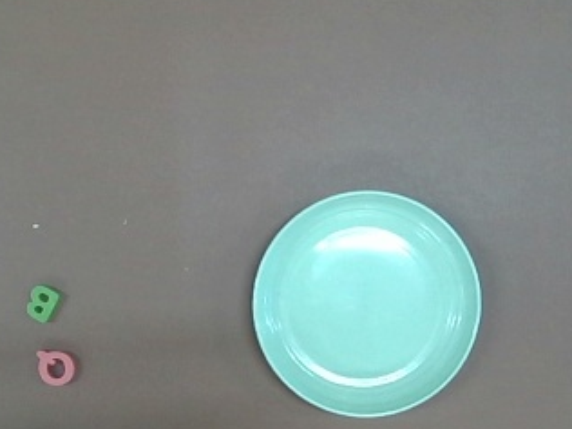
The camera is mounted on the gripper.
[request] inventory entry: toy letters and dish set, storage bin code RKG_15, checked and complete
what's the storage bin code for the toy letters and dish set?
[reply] it's RKG_15
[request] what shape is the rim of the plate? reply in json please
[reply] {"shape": "round"}
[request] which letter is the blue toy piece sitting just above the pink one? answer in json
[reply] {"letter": "B", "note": "the piece above the pink one is green, not blue"}
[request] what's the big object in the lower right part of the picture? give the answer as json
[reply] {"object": "plate"}
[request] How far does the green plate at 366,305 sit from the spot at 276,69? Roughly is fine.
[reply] That's roughly 22 centimeters.
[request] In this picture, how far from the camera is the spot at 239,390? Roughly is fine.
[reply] About 63 centimeters.
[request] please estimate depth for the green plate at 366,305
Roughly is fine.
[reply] I'd estimate 63 centimeters.
